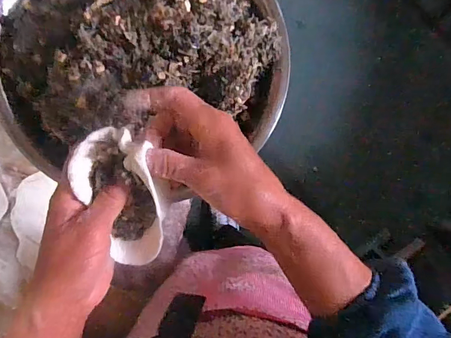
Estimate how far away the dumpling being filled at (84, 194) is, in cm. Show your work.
Opposite edges: (101, 128), (138, 265)
True span ≈ 11.2 cm
Apparent span = √((138 − 101)² + (265 − 128)²) = 142 px
Focal length ≈ 380 px
Depth = focal length × true span / apparent span = 380 × 11.2 / 142 = 30.0 cm
